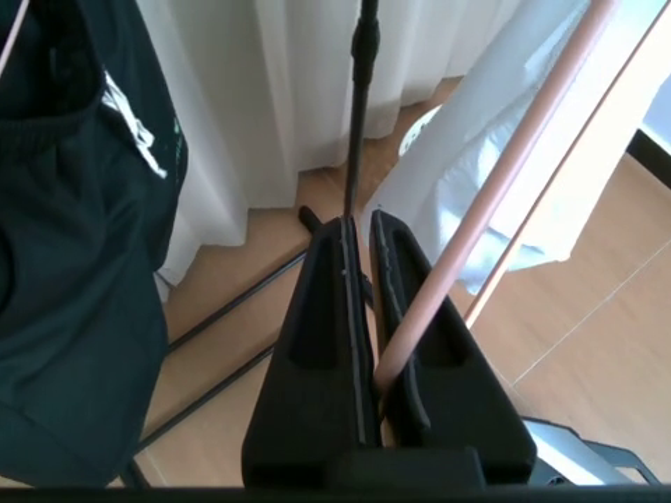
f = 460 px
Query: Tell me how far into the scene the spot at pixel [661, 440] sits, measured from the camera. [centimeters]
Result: About 116.8cm.
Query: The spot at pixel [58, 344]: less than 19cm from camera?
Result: No.
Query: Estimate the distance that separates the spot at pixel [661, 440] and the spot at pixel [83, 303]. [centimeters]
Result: About 137.8cm.
